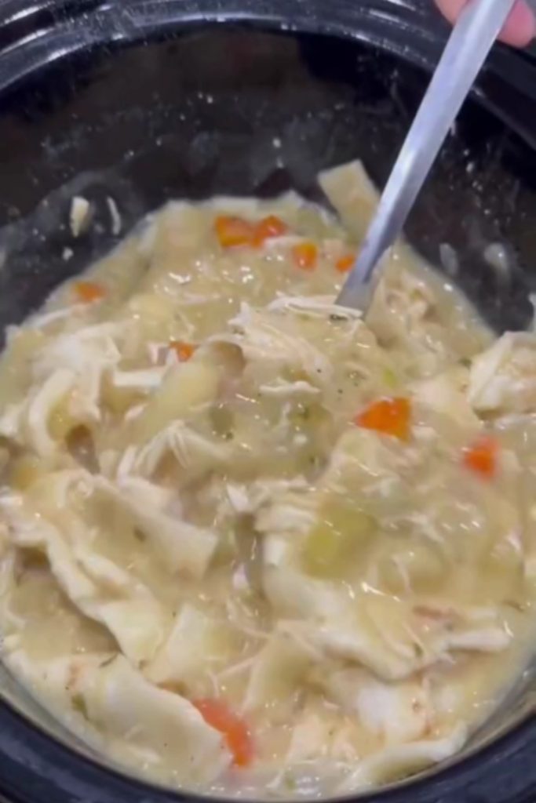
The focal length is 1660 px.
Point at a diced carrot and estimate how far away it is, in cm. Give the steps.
Pixel: (228, 729)
Edge pixels: (206, 699), (252, 761)
Size in the image = √((252 − 206)² + (761 − 699)²) = 77 px
Physical size ≈ 2.4 cm
Depth = focal length × physical size / size in the image = 1660 × 2.4 / 77 = 51.7 cm
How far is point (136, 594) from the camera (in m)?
0.542
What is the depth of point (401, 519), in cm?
54.8
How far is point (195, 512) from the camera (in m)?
0.558
